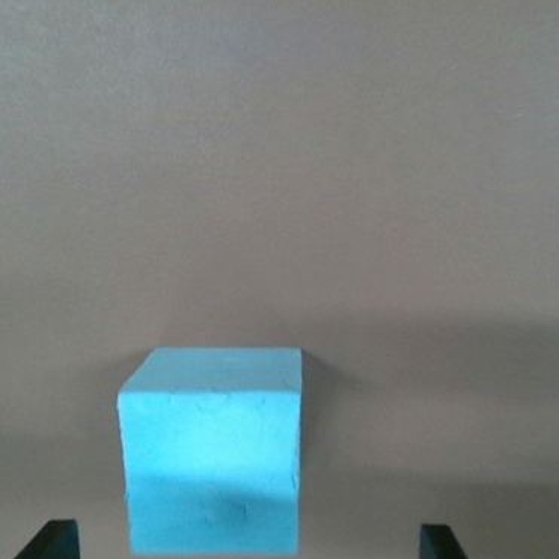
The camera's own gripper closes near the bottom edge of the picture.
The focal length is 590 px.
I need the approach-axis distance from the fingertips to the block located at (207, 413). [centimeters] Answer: 2.0 centimeters.
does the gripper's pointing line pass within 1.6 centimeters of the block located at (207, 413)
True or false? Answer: False.
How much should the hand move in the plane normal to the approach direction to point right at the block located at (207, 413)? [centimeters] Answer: 1.5 centimeters to the left / 3.0 centimeters up.
